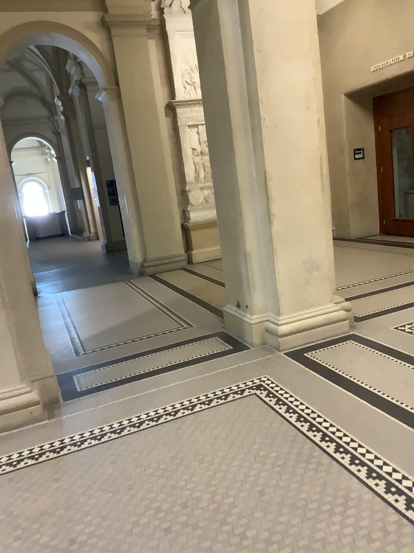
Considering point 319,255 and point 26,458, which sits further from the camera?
point 319,255

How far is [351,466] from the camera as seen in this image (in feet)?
7.47

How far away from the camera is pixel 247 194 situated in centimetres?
379

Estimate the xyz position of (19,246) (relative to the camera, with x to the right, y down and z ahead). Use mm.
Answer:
(-1329, -172, 3270)

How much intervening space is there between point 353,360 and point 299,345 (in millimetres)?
514

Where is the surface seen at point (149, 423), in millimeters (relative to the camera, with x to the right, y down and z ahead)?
(-367, 979, 2945)

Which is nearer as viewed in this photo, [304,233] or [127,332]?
[304,233]

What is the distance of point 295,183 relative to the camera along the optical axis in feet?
12.4

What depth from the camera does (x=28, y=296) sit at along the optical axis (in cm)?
334

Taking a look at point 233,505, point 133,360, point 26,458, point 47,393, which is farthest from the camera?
point 133,360

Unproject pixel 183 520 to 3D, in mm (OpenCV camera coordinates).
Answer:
(-103, 1128, 2074)

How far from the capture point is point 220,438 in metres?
2.68

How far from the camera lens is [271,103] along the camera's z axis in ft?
11.9

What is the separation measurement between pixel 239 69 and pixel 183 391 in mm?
2521

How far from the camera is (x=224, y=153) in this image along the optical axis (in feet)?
12.9

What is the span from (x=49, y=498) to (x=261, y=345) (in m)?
2.14

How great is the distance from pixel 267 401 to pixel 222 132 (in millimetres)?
2241

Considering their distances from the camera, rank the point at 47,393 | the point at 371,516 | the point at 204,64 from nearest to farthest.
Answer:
the point at 371,516
the point at 47,393
the point at 204,64

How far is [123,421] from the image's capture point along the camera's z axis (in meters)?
3.00

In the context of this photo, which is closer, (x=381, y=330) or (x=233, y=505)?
(x=233, y=505)

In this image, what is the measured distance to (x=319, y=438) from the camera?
2.55 meters

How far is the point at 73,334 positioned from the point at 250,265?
84.4 inches

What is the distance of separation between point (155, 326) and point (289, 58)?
2.86m
